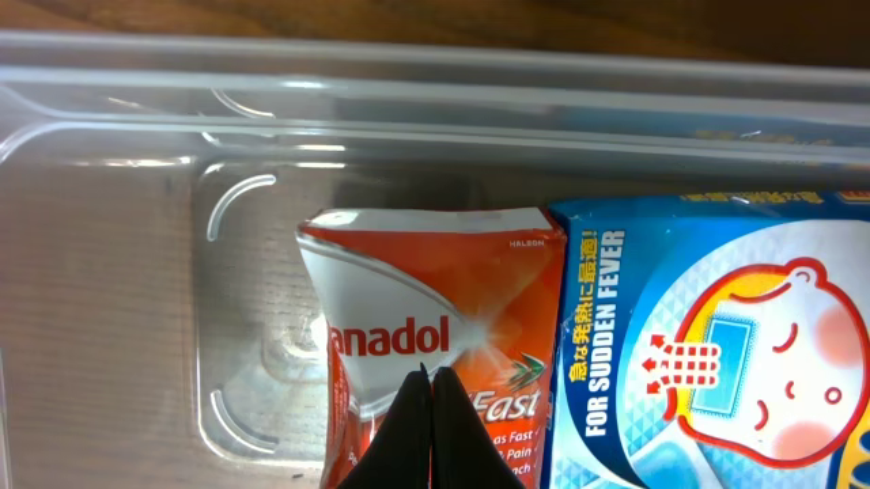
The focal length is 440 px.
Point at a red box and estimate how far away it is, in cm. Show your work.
Position in the image: (449, 299)
Edge pixels: (328, 348), (552, 348)
Span in the image = 552 - 328 = 224 px
Actual span ≈ 5.9 cm
Distance = focal length · actual span / span in the image = 440 · 5.9 / 224 = 11.6 cm
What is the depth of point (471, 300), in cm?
11.2
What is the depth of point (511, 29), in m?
0.14
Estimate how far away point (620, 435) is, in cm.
12.8
